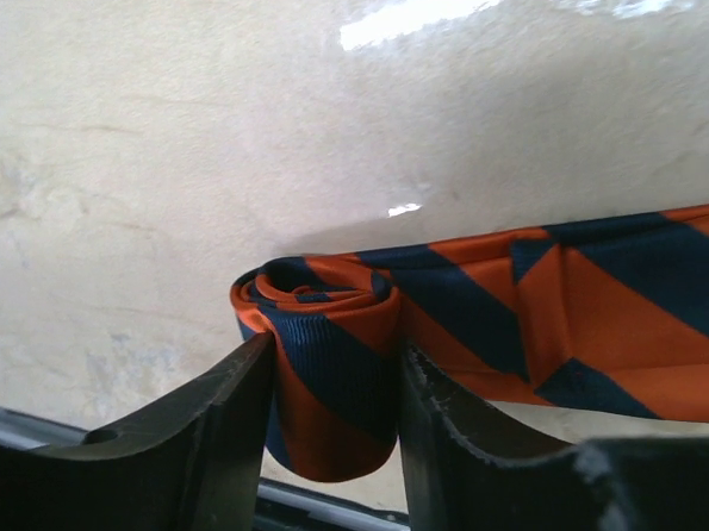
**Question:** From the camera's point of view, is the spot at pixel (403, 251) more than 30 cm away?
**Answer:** no

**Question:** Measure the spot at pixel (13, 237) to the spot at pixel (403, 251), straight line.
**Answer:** 25.5 cm

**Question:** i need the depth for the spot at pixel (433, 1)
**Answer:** 11.9 cm

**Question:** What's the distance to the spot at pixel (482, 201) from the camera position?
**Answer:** 13.2 cm

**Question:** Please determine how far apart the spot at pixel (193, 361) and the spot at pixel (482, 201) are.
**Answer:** 16.9 cm

